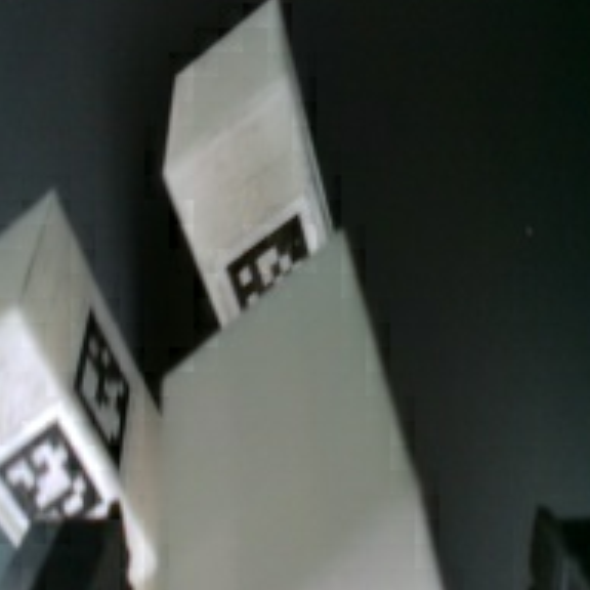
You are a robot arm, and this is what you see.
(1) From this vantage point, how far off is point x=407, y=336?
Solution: 178 millimeters from the camera.
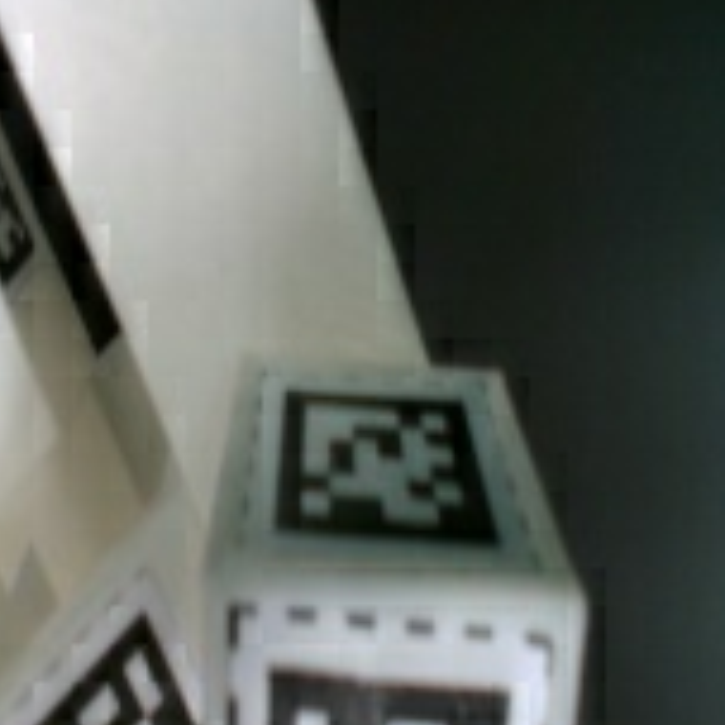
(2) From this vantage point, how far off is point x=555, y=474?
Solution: 210 millimeters from the camera.
